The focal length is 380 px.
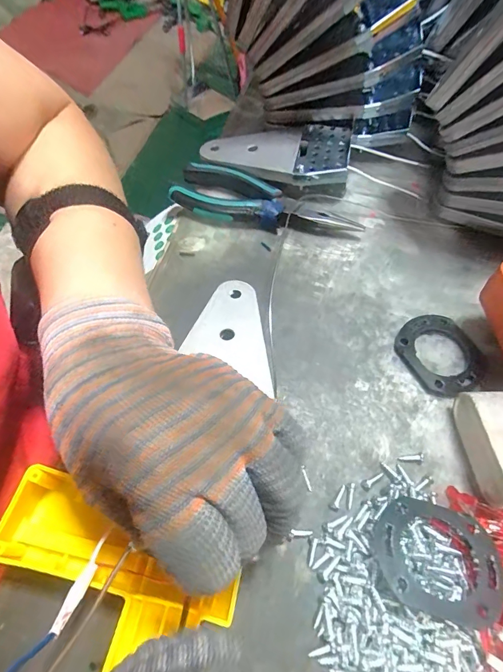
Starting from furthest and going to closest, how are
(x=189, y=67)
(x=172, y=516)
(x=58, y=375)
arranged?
(x=189, y=67)
(x=58, y=375)
(x=172, y=516)

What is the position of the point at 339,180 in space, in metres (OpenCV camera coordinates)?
(0.075, -0.133, 0.324)

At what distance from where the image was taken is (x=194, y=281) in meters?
0.287

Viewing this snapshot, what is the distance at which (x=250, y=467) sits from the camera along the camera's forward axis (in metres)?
0.146

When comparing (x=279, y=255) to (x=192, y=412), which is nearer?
(x=192, y=412)

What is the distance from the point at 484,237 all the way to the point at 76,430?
328mm

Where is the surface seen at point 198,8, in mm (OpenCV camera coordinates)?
(-266, -1644, 1896)

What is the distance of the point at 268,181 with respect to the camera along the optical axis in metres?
0.326

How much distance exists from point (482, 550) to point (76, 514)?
20.7 cm

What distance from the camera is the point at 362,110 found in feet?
1.074

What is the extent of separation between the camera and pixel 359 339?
267 mm

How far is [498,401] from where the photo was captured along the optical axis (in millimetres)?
216

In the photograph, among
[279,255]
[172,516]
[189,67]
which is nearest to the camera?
[172,516]

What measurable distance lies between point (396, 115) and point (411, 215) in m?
0.089

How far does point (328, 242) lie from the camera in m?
0.311

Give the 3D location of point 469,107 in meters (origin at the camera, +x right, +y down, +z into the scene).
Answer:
(0.150, -0.157, 0.260)

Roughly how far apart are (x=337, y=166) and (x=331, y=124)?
0.193ft

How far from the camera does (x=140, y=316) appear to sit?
0.627 feet

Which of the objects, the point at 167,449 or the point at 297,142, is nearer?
the point at 167,449

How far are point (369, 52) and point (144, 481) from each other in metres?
0.338

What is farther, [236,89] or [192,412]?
[236,89]

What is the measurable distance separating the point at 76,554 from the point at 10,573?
0.035 metres

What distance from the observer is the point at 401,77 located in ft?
1.014
